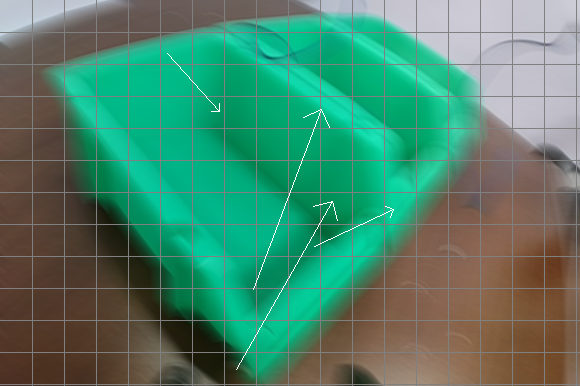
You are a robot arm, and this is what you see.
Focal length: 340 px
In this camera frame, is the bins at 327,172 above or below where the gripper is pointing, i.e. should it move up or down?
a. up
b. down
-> a.
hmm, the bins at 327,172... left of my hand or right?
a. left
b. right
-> b.
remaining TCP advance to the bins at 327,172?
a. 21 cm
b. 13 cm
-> b.
